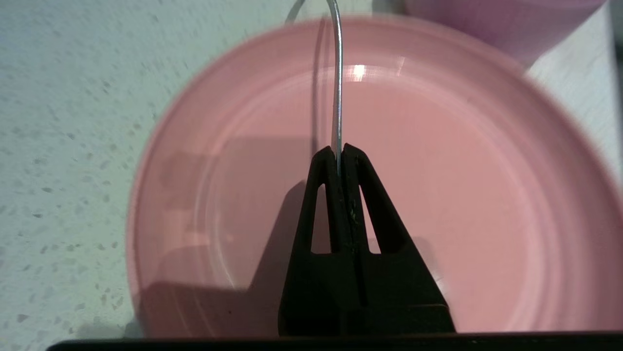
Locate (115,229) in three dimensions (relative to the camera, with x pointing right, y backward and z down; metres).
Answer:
(-0.083, -0.136, 0.022)

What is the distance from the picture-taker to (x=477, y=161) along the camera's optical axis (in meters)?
0.160

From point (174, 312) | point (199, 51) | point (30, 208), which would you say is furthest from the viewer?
point (199, 51)

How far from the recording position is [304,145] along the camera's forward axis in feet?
0.511

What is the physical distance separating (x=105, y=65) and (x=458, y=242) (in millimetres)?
203

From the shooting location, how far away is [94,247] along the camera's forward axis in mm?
132

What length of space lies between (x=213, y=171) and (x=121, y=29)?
0.378 ft

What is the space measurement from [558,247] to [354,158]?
0.104m

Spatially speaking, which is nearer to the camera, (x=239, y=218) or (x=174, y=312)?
(x=174, y=312)

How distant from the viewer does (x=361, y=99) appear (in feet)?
0.558

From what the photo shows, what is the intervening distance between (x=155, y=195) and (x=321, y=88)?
98 millimetres

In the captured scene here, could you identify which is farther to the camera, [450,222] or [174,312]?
[450,222]

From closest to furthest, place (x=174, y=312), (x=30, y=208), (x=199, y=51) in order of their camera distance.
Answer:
(x=174, y=312) → (x=30, y=208) → (x=199, y=51)

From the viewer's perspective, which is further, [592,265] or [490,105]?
[490,105]

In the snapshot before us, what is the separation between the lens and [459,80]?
17.2 centimetres

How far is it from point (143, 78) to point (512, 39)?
19.8 centimetres

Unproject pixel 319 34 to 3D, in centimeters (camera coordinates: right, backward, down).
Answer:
(0.5, -16.9, -7.7)

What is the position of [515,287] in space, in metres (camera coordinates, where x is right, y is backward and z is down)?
(0.089, -0.135, 0.047)

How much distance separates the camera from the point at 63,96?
162 mm

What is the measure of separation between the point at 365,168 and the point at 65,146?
14.1 cm

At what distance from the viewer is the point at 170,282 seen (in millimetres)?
112

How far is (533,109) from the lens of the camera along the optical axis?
0.159 meters

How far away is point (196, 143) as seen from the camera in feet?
0.459
